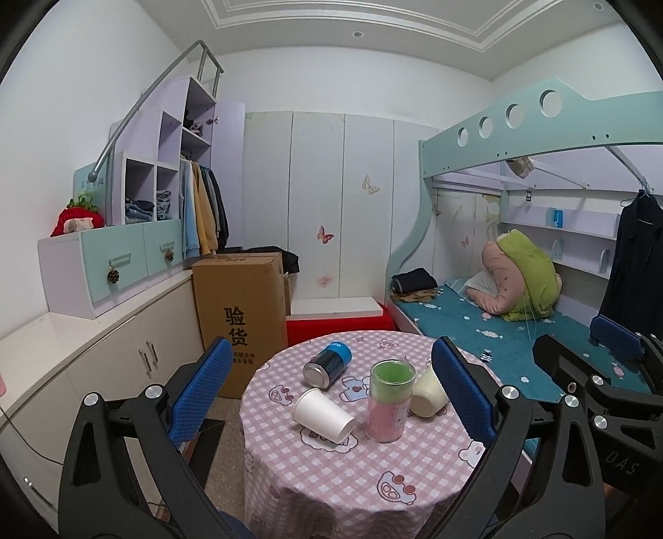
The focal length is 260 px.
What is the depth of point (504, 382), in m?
0.782
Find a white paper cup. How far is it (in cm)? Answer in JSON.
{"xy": [316, 412], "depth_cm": 35.0}
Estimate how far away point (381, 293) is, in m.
2.025
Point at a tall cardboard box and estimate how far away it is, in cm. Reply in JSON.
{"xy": [240, 294], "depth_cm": 117.7}
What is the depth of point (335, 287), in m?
1.973
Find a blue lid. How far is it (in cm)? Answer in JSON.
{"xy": [337, 347], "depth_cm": 54.3}
